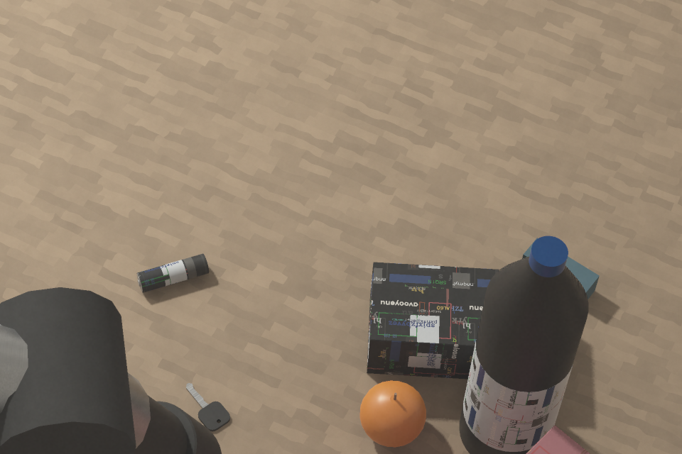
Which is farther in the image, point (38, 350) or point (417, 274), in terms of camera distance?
point (417, 274)

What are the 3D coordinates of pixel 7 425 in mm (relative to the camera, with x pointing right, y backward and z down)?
(-208, -1037, 124)

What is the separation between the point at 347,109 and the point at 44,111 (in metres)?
0.328

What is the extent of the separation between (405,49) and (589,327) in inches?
15.79

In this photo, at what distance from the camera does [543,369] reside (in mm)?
1417

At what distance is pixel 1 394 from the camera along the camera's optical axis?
104.3cm

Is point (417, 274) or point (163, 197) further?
point (163, 197)

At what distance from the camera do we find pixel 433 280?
1.617 m

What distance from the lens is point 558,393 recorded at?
147.5cm

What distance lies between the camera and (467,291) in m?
1.611

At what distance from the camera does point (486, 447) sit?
5.087ft

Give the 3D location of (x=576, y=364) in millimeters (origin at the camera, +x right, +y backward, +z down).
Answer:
(233, -1644, 137)

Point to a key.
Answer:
(209, 411)

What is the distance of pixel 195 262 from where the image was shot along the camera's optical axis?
1672 mm

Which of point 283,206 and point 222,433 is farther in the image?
point 283,206

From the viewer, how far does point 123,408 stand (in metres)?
1.061

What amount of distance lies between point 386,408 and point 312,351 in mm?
128

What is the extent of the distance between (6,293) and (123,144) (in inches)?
8.52
